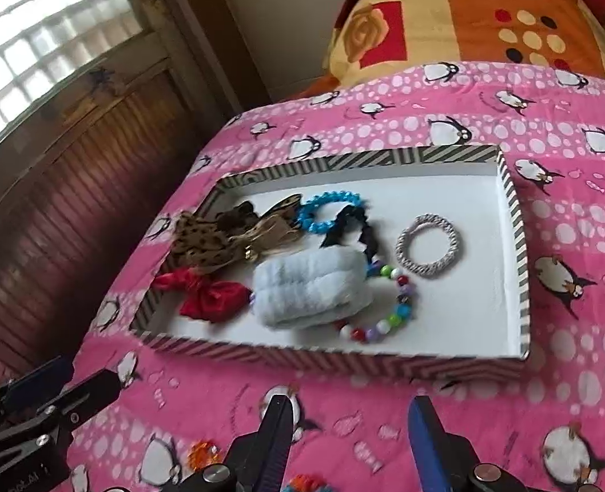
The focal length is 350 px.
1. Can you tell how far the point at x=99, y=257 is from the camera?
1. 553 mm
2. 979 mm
1.
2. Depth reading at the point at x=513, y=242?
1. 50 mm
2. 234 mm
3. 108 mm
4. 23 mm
2.
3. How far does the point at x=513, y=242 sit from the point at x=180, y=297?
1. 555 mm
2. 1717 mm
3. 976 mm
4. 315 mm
4.
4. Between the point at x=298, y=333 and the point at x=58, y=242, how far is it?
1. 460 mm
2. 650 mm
1.
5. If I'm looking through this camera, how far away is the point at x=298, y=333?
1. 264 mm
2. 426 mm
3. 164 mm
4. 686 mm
1.
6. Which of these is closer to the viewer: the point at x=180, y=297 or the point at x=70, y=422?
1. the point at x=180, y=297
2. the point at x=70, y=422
2.
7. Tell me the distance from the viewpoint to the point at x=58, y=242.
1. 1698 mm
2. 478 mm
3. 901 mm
2.
